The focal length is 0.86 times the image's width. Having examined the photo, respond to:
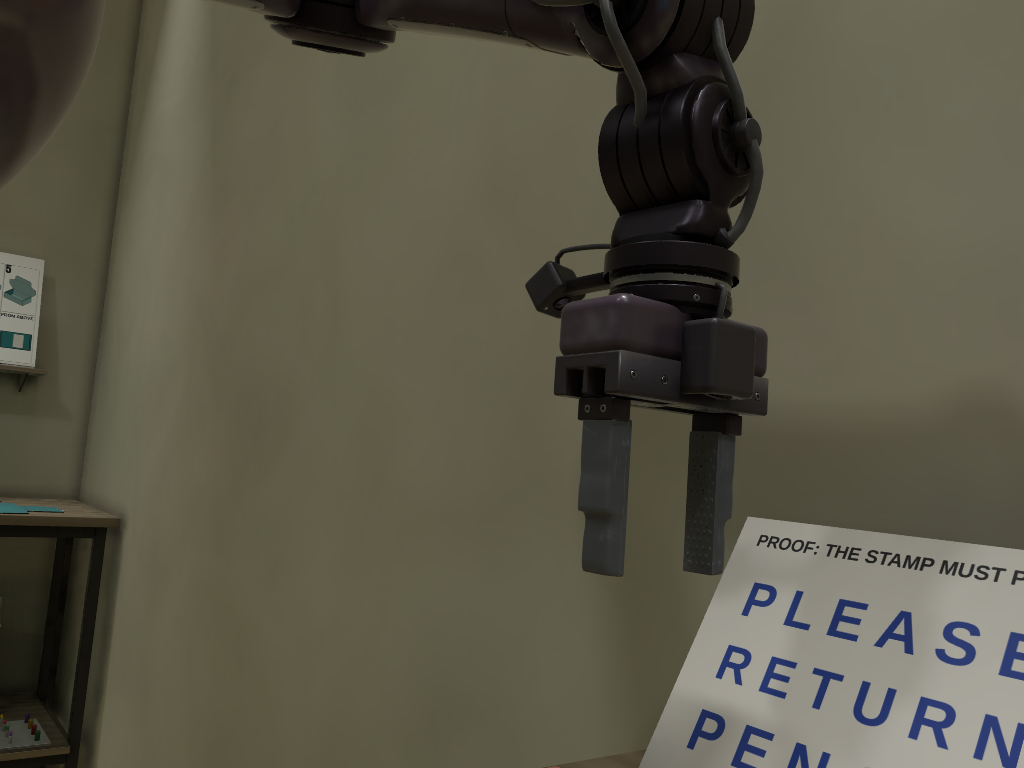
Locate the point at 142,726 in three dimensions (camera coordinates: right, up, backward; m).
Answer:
(-0.734, -0.681, -1.758)

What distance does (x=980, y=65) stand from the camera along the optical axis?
1.853 ft

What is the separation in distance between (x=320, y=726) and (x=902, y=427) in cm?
88.3

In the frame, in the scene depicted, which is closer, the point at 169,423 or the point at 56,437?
the point at 169,423

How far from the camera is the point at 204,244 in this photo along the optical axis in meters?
1.822

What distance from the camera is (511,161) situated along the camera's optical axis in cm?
97.2

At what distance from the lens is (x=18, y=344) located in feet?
7.457

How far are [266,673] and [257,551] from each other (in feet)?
0.623

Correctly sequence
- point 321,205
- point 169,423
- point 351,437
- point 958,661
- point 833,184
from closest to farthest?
point 958,661 → point 833,184 → point 351,437 → point 321,205 → point 169,423

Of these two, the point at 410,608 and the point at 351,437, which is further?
the point at 351,437

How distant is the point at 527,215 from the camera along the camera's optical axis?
936 mm

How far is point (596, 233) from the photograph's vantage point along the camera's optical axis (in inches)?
33.20

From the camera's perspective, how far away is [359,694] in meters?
1.093

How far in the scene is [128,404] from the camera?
2.151m

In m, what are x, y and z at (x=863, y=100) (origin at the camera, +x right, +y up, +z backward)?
(0.250, 0.202, -0.630)

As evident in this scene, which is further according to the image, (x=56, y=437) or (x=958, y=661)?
(x=56, y=437)

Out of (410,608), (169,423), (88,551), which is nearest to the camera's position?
(410,608)

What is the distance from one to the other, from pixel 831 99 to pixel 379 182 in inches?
27.97

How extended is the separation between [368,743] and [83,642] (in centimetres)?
126.3

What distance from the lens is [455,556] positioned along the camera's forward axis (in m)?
0.964

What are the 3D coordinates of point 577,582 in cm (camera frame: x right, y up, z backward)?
(6.0, -18.1, -80.5)

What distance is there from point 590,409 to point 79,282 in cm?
240.3

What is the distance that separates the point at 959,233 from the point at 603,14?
0.288 metres
